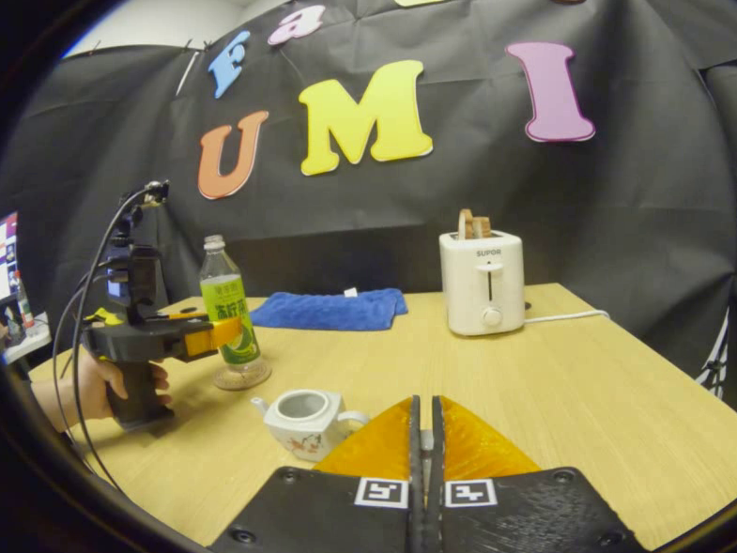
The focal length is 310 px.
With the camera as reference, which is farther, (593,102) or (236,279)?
(593,102)

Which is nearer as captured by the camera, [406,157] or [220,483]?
[220,483]

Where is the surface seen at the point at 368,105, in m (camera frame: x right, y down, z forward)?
(-0.020, -0.498, 0.686)

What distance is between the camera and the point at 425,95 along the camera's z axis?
2.025 feet

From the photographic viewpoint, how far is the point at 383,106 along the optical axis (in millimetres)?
669

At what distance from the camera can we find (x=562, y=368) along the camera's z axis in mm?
305

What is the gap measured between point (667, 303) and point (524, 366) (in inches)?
20.41

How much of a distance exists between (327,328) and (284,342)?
9.2cm

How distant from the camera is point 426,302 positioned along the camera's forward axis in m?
0.68

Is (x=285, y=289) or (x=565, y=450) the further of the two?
(x=285, y=289)

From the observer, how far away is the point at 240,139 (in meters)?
0.88

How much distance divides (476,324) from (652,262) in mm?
487

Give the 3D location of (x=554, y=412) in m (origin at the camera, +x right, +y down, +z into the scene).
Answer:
(0.174, 0.150, 0.230)

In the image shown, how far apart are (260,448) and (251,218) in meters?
0.80

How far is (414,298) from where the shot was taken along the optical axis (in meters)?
0.73

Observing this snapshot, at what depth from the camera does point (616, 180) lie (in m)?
0.48

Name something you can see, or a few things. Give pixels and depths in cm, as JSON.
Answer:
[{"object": "wooden table", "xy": [578, 391], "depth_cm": 25.1}]

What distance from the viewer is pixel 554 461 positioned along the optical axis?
0.549ft
